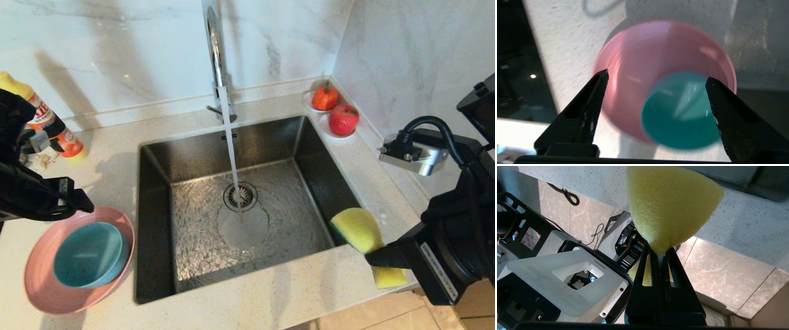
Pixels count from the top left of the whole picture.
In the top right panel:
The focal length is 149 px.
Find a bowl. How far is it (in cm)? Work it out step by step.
Location: (679, 114)
Edge pixels: (668, 75), (684, 149)
Apparent size = sqrt((684 - 668)^2 + (149 - 75)^2) = 76 px
True size ≈ 10.6 cm
Distance from the camera = focal length * true size / apparent size = 149 * 10.6 / 76 = 20.8 cm
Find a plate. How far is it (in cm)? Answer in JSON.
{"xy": [633, 68], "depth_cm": 21.4}
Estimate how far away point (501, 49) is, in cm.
23.1
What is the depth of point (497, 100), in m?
0.286
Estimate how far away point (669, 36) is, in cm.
18.3
